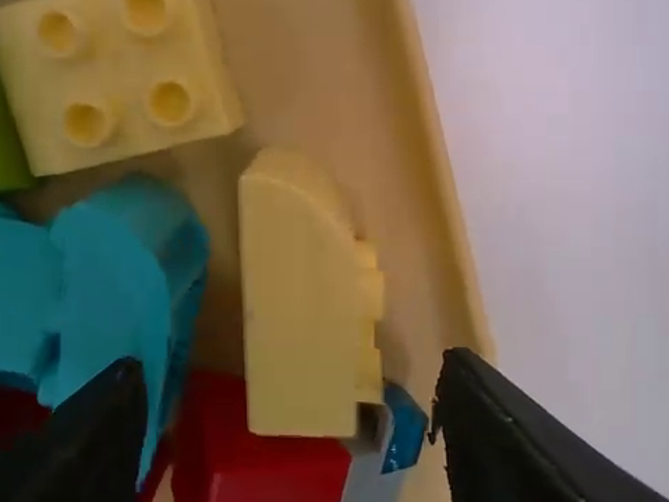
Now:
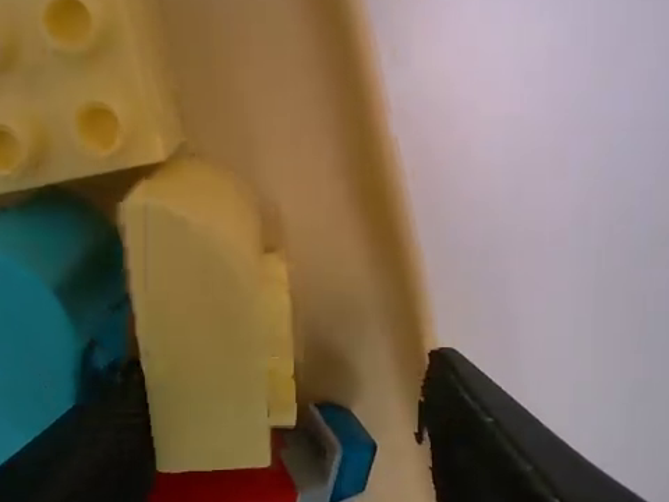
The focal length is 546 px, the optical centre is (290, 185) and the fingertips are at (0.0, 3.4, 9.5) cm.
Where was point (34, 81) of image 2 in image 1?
[115, 63]
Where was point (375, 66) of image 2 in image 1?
[422, 54]
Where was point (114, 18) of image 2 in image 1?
[185, 5]
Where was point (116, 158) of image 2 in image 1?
[187, 131]
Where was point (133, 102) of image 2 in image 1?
[200, 80]
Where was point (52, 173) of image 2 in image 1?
[130, 146]
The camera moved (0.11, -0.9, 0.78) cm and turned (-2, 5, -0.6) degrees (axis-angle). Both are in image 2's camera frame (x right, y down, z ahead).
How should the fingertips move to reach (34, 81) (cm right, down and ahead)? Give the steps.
Same point in image 1: (115, 63)
Lens distortion: small
With the camera's turn undone = (115, 63) rotated by (2, -5, 0.6) degrees = (60, 36)
Shift in y = 36 - 81 = -45 px
Pixels from centre = 36 - 185 = -149 px
Depth = (focal length * move down - pixels from centre * move ahead) / shift = (546 * (-0.9) - (-149) * 0.78) / (-45) = (-491.4 - (-116.22)) / (-45) = -375.18 / (-45) = 8.3 cm
Right of the camera = (x - centre x) * depth / focal length = (34 - 290) * 8.3 / 546 = -3.9 cm
Down from the camera = (y - centre y) * depth / focal length = (81 - 185) * 8.3 / 546 = -1.6 cm
Offset = (right, down, depth) - fingertips = (-3.9, -1.6, 8.3) - (0.0, 3.4, 9.5) = (-3.9, -5.0, -1.2) cm
Would the fingertips close on that exact spot? no
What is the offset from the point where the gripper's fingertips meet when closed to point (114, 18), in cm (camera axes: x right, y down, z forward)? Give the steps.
Same point in image 1: (185, 5)
Lens distortion: small
With the camera's turn undone = (185, 5) rotated by (2, -5, 0.6) degrees = (135, -22)
Shift in y = -22 - 18 = -40 px
Pixels from centre = -22 - 185 = -207 px
Depth = (focal length * move down - pixels from centre * move ahead) / shift = (546 * (-0.9) - (-207) * 0.78) / (-40) = (-491.4 - (-161.46)) / (-40) = -329.94 / (-40) = 8.2 cm
Right of the camera = (x - centre x) * depth / focal length = (114 - 290) * 8.2 / 546 = -2.6 cm
Down from the camera = (y - centre y) * depth / focal length = (18 - 185) * 8.2 / 546 = -2.5 cm
Offset = (right, down, depth) - fingertips = (-2.6, -2.5, 8.2) - (0.0, 3.4, 9.5) = (-2.6, -5.9, -1.3) cm
Would the fingertips close on that exact spot? no
